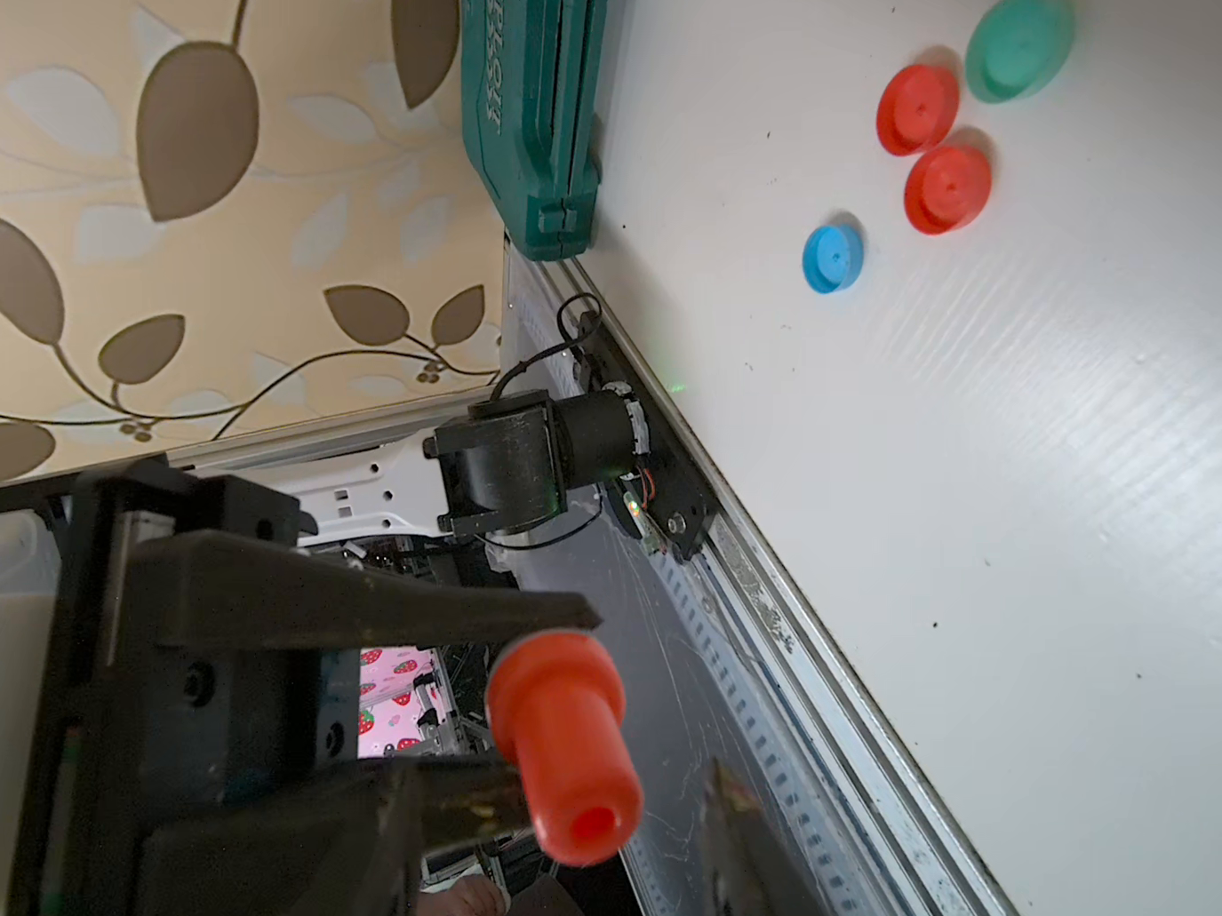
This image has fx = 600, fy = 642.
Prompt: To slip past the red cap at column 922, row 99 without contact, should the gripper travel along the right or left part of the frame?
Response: Left

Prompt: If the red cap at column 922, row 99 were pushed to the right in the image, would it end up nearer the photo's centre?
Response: No

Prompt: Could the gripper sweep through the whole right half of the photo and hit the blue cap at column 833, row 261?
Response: Yes

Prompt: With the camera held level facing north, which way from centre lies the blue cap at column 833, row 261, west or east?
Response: East

